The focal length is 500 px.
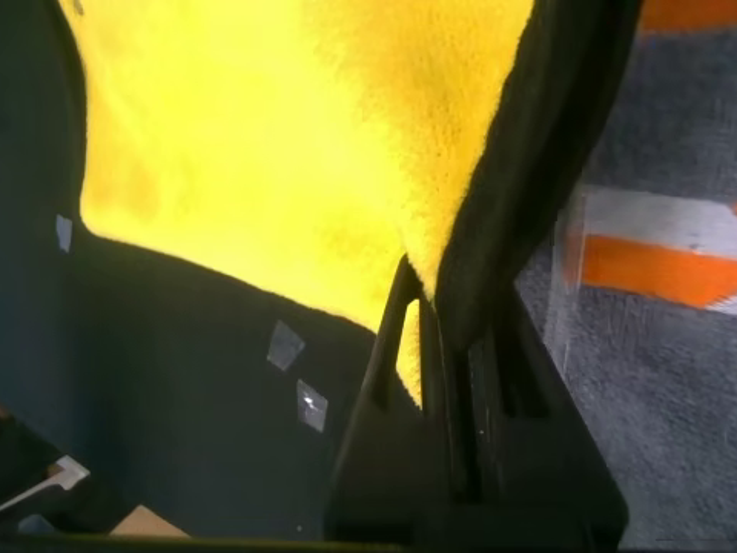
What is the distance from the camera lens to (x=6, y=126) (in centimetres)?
36.9

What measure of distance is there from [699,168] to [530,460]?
0.103 metres

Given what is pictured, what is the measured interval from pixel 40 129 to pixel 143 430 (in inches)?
8.75

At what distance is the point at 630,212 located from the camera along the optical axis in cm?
14.1

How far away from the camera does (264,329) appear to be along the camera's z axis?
0.282 metres

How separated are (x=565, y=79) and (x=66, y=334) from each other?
16.56 inches

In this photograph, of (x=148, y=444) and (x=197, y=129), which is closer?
(x=197, y=129)

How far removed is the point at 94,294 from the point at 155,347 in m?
0.067

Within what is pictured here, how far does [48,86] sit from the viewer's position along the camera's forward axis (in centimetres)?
33.0

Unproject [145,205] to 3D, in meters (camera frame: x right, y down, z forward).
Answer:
(-0.114, -0.037, 0.264)

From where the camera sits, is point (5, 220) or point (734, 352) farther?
point (5, 220)

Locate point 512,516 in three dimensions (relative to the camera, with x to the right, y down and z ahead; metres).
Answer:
(0.020, 0.033, 0.066)

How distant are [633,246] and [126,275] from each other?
30.8 centimetres

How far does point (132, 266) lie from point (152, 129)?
0.389 feet

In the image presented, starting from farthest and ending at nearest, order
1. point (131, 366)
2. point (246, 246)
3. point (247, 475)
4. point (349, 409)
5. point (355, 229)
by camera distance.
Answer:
point (131, 366) > point (247, 475) > point (349, 409) > point (246, 246) > point (355, 229)

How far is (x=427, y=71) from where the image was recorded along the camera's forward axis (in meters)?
0.142

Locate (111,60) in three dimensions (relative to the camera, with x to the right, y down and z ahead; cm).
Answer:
(-12.2, -10.3, 24.8)

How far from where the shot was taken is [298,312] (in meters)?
0.264

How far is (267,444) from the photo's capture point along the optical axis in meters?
0.309

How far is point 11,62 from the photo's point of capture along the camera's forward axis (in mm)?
344

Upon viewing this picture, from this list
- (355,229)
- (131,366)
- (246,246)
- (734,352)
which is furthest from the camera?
(131,366)

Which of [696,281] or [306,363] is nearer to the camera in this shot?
[696,281]

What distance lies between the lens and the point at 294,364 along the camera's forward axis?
10.90 inches
